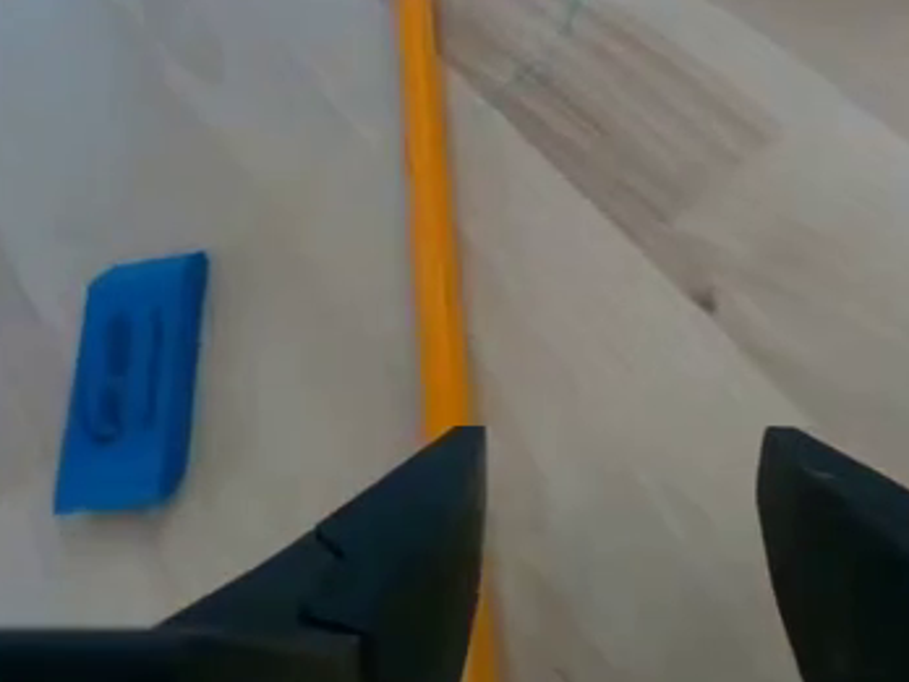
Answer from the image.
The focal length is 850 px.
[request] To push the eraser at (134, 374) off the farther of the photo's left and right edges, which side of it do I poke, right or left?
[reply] left
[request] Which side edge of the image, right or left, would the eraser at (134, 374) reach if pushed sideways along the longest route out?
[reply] right
